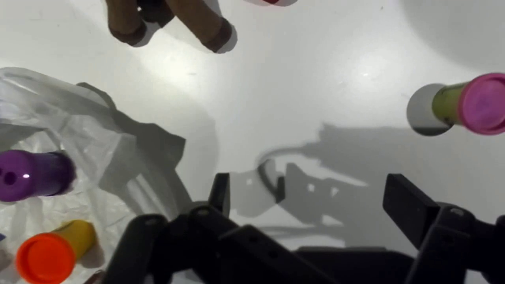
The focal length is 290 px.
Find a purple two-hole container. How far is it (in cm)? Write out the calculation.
Location: (37, 174)
Opposite edges: (37, 153), (37, 195)
Span in the image = 195 - 153 = 42 px
Physical span ≈ 3.9 cm
Distance from the camera = focal length · physical span / span in the image = 290 · 3.9 / 42 = 26.9 cm
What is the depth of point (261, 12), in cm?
28.6
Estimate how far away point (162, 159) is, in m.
0.309
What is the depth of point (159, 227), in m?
0.105
